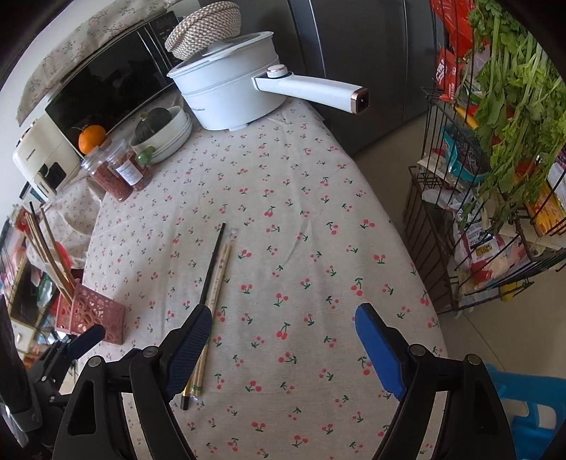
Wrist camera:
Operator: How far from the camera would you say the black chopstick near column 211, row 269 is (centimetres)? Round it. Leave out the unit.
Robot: 26
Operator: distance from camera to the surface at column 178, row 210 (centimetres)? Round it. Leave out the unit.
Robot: 33
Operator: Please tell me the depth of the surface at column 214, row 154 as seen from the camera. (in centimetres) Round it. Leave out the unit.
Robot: 38
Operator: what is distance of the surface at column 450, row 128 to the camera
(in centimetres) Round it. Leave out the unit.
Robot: 20
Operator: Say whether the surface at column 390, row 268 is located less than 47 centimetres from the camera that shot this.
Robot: yes
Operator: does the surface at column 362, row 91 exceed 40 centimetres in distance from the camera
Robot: no
